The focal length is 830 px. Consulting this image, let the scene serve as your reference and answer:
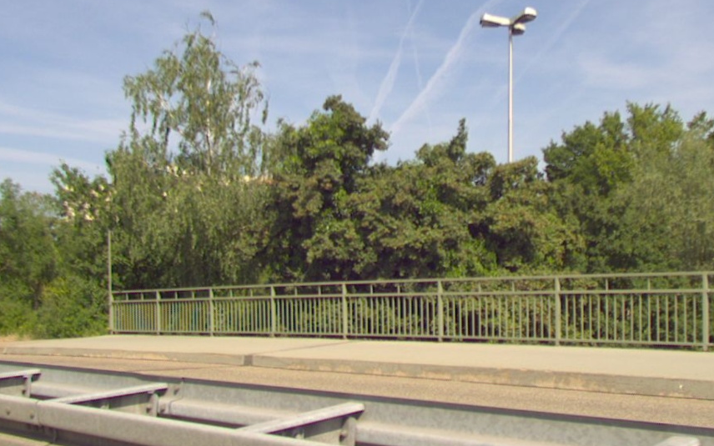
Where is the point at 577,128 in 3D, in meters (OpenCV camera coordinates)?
(14.96, -6.16, 57.10)

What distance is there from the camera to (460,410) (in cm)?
907

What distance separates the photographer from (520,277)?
58.4ft

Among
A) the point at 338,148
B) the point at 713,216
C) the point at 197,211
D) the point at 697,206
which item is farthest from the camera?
the point at 697,206

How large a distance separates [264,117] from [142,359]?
802cm

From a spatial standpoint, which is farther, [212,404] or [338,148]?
[338,148]

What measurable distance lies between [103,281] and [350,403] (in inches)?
725

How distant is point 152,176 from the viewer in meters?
22.7

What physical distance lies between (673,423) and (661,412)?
83 centimetres

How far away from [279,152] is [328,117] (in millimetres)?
3309

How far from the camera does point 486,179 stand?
18.9 meters

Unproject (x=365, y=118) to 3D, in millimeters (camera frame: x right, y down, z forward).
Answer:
(201, -2288, 19044)

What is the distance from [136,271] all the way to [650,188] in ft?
80.5

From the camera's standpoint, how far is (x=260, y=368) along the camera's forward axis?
14.6m

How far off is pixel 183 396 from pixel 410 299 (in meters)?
7.63

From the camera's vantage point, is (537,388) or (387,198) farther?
(387,198)

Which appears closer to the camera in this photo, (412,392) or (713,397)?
(713,397)

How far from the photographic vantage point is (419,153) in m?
18.8

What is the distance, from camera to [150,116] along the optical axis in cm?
2248

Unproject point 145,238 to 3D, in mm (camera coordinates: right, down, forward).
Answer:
(-5529, 406, 21724)

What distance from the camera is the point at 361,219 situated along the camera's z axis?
20.0 meters

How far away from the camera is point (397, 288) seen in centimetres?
1770

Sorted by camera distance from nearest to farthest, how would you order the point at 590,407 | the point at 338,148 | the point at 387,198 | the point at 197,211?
1. the point at 590,407
2. the point at 387,198
3. the point at 338,148
4. the point at 197,211
